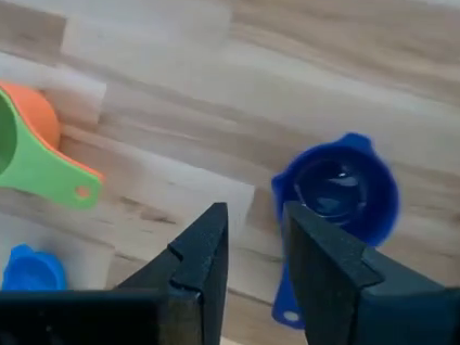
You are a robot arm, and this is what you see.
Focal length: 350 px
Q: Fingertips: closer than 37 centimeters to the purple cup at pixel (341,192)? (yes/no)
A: Yes
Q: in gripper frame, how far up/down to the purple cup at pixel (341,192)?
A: Down: 6.1 centimeters
